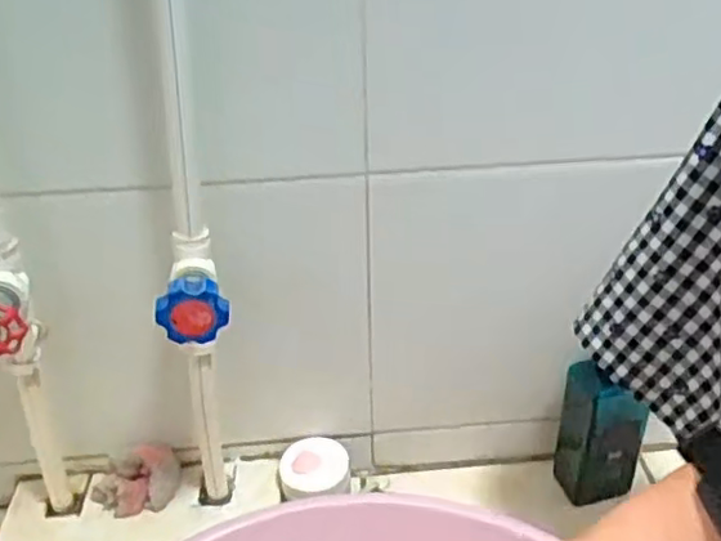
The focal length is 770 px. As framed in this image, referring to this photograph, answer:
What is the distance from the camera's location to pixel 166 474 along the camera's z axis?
0.764 m

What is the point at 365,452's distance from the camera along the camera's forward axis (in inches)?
33.00

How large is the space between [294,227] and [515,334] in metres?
0.246

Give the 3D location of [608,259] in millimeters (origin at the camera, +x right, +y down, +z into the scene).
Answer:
(227, -10, 704)

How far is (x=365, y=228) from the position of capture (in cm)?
68.1

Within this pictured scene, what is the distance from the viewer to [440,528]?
58.1 centimetres

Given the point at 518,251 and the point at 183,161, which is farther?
the point at 518,251

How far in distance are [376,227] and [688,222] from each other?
25.9cm

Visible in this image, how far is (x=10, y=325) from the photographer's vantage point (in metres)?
0.566

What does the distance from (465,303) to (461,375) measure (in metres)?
0.096

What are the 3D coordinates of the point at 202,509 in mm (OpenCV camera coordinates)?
(-158, 239, 773)

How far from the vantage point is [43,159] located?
618mm

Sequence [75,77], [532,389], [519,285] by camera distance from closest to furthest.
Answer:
[75,77] < [519,285] < [532,389]

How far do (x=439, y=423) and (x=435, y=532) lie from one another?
0.250 m

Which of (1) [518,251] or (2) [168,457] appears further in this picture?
(2) [168,457]

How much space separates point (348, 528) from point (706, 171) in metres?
0.360

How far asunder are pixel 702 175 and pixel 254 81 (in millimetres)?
347

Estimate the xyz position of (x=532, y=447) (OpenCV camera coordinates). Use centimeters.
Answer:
(18.9, 19.4, 84.5)

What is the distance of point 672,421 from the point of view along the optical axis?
1.857ft

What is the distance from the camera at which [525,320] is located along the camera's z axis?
74.9 cm

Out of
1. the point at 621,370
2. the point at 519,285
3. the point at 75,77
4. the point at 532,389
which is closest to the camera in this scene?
the point at 621,370

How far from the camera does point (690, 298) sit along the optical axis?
1.753 feet

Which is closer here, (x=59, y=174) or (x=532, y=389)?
(x=59, y=174)
